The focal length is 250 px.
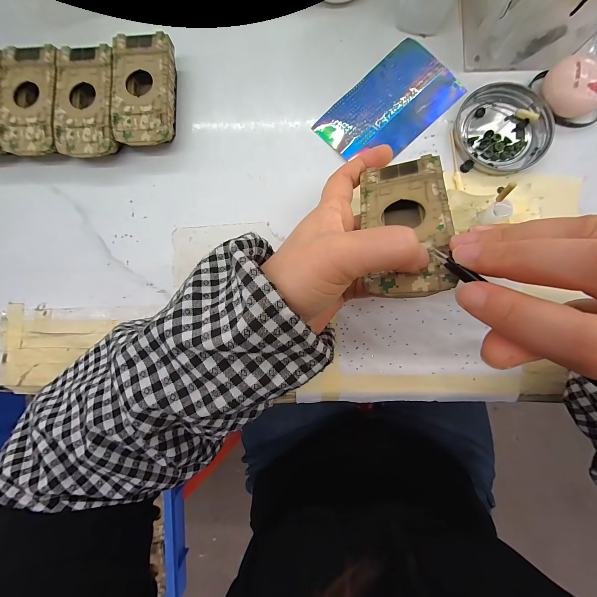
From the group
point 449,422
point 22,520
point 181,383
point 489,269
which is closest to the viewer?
point 489,269

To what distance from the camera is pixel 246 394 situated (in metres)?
0.13

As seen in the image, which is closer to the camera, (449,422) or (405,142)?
(405,142)

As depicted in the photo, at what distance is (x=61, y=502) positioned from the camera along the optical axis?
0.16 meters

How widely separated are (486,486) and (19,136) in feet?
2.27

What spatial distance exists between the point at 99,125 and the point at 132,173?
0.04 m

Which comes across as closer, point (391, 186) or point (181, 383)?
point (181, 383)

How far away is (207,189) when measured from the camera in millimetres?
234

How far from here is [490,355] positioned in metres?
0.10

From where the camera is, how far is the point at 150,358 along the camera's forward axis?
5.34 inches

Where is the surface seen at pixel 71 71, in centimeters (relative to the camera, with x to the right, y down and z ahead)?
(-20.0, -20.1, 22.2)

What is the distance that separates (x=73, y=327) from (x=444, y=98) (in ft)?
1.31

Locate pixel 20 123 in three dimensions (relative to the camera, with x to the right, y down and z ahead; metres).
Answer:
(-0.244, -0.154, 0.221)

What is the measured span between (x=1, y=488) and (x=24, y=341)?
125mm

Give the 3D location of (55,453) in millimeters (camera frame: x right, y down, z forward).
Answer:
(-157, 100, 163)

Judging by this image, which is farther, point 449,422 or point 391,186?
point 449,422

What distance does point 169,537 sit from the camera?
1.412 feet

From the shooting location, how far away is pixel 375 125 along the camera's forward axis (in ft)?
0.74

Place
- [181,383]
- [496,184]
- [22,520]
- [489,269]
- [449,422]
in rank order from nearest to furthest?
[489,269]
[181,383]
[22,520]
[496,184]
[449,422]

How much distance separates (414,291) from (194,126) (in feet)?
0.82

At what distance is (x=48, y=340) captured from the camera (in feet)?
0.74

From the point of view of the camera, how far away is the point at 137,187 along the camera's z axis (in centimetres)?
23.5

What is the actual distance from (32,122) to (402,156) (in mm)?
330
